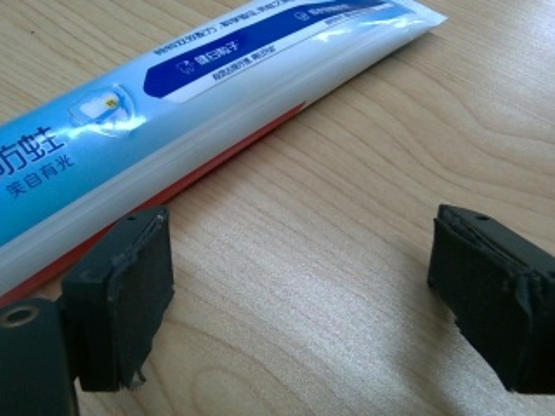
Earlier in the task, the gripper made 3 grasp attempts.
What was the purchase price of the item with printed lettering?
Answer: The photo does not show its price.
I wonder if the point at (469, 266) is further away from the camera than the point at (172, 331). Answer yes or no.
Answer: no
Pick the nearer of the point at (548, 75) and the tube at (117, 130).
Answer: the tube at (117, 130)
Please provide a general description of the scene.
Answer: A blue and white toothpaste tube with Chinese lettering lies diagonally on a light wooden surface, with something red along its lower edge. Two dark gripper fingers are visible at the left and right of the view, with an empty area of the surface between them.
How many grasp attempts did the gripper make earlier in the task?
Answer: 3 grasp attempts.
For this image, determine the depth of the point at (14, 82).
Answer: 14.3 centimeters
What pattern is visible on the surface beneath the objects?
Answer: The surface has a light wood-grain pattern.
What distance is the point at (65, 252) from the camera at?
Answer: 9.2 centimeters
